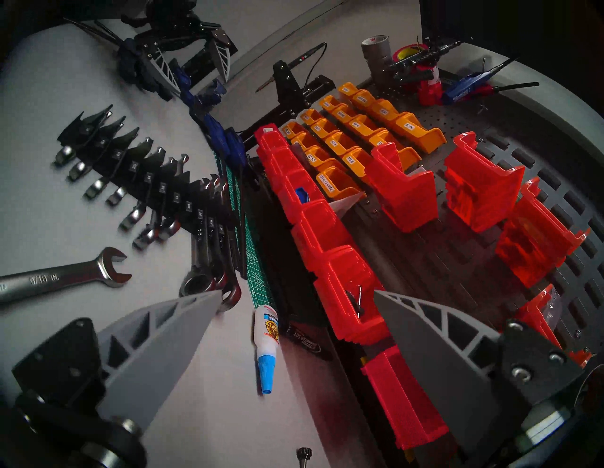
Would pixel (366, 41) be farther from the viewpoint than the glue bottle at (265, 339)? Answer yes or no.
Yes.
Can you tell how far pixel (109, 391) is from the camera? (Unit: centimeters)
4.3 centimeters.
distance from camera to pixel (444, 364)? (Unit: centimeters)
6.0 centimeters.
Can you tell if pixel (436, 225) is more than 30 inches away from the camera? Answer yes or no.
No.
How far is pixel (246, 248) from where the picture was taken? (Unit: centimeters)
39.7 centimeters.
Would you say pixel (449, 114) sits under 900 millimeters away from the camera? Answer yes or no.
Yes.
